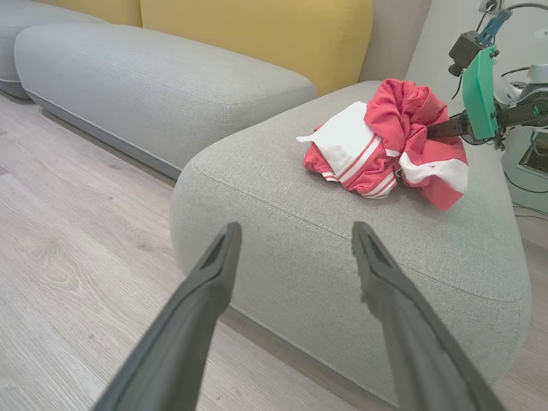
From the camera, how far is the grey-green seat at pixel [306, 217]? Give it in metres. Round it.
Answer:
0.37
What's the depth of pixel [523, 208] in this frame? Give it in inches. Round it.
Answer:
45
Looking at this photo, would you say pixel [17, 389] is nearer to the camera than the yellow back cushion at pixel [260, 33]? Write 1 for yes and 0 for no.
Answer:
1
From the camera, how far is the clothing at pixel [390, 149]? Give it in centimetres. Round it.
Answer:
35
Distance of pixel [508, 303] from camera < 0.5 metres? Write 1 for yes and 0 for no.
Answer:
1
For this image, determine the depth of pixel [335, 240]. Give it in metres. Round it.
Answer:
0.35
